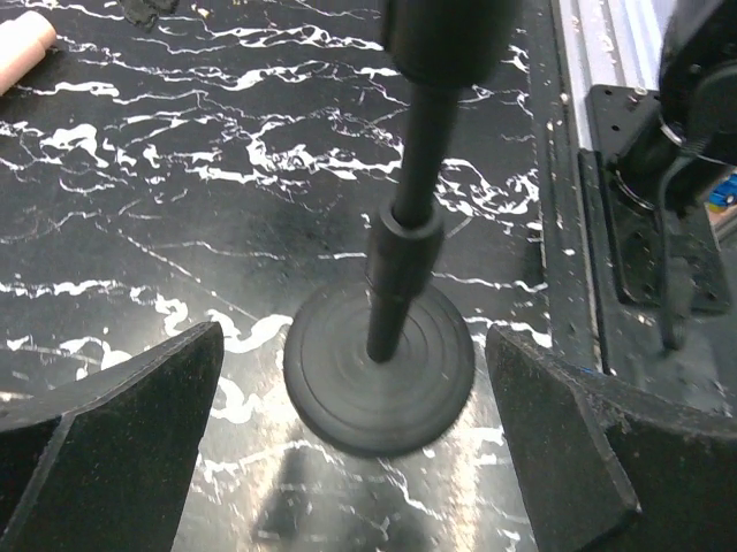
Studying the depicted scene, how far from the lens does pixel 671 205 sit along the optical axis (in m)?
0.305

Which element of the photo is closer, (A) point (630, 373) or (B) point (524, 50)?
(A) point (630, 373)

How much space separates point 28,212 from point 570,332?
0.368 metres

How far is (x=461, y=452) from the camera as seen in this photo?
0.798ft

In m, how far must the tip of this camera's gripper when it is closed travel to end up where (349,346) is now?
0.120

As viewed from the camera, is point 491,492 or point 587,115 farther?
point 587,115

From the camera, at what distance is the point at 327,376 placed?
258mm

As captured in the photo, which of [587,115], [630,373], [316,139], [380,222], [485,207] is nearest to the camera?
[380,222]

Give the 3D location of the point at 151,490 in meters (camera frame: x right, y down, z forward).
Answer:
(-0.046, 0.047, 0.099)

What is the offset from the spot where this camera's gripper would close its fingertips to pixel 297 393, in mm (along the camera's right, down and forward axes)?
(-33, 46, 104)

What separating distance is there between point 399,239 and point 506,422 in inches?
2.44

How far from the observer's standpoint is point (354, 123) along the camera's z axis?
13.79 inches

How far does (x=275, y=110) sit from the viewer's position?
35.4cm

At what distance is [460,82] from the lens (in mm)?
80

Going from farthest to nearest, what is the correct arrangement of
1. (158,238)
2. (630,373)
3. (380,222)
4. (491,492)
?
(158,238) → (630,373) → (491,492) → (380,222)

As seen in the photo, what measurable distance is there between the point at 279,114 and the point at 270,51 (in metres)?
0.078

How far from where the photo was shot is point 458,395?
0.254m

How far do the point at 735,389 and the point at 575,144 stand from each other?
0.201 metres

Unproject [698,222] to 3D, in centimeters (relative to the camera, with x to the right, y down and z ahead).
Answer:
(23.5, -4.0, 31.0)

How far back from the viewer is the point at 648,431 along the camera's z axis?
0.222 feet

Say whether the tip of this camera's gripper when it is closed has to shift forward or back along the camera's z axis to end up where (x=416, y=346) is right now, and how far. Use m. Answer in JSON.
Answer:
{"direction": "forward", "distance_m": 0.112}

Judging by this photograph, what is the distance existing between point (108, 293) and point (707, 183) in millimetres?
384

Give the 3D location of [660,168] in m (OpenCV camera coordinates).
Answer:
(0.195, -0.072, 0.290)

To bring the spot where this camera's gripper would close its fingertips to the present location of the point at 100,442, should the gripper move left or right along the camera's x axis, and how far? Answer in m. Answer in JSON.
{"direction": "left", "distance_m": 0.044}

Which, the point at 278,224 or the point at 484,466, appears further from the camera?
the point at 278,224

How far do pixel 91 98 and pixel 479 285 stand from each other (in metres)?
0.333

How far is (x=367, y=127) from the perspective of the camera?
350 mm
